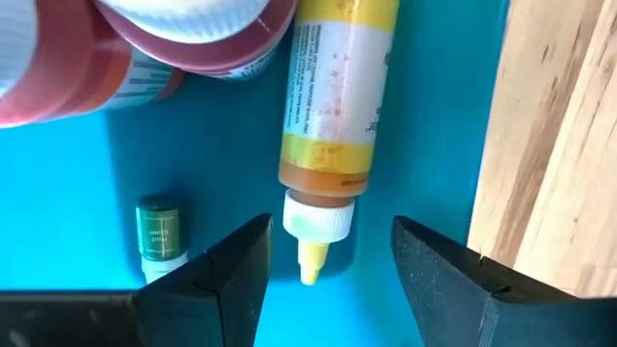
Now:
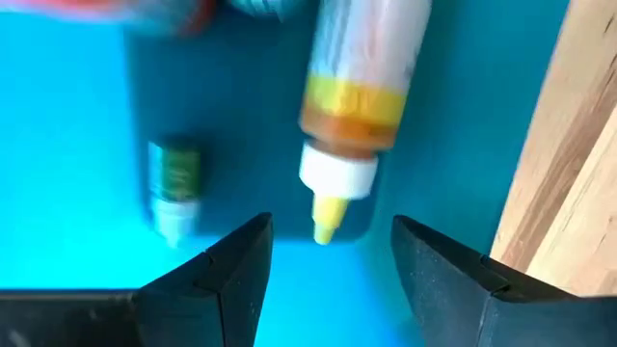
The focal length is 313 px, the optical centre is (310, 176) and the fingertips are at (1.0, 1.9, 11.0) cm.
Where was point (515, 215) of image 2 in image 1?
[491, 228]
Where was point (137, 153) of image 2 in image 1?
[121, 215]
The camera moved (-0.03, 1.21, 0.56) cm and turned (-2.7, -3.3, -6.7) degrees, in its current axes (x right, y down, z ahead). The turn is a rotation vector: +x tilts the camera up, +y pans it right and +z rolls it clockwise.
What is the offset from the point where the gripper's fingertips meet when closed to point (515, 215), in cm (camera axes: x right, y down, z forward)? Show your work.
Same point in image 1: (491, 228)
Lens distortion: small
Corrected for the turn = (491, 228) rotated by (2.7, 3.3, 6.7) degrees = (507, 237)
Shift in y = 237 - 215 = 22 px
Pixels from centre = 237 - 176 = 61 px
Depth = (focal length * move down - pixels from centre * move ahead) / shift = (313 * 1.21 - 61 * 0.56) / 22 = (378.73 - 34.16) / 22 = 344.57 / 22 = 15.7 cm
Right of the camera = (x - centre x) * depth / focal length = (515 - 310) * 15.7 / 313 = 10.3 cm
Down from the camera = (y - centre y) * depth / focal length = (215 - 176) * 15.7 / 313 = 2.0 cm
Offset = (right, down, depth) - fingertips = (10.3, 2.0, 15.7) - (1.0, 1.9, 11.0) = (9.3, 0.1, 4.7) cm
Between the fingers? no
